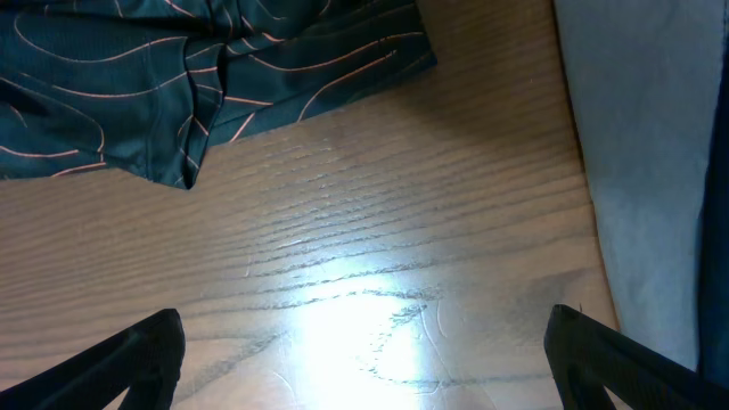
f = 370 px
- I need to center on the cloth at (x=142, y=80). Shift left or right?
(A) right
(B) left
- (B)
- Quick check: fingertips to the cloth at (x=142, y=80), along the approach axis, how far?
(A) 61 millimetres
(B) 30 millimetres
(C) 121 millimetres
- (C)
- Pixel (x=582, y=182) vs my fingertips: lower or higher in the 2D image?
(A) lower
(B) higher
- (B)
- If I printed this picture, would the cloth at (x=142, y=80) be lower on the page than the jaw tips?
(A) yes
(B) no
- (B)
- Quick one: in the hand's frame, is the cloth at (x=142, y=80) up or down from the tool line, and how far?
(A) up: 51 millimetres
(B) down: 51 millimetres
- (A)
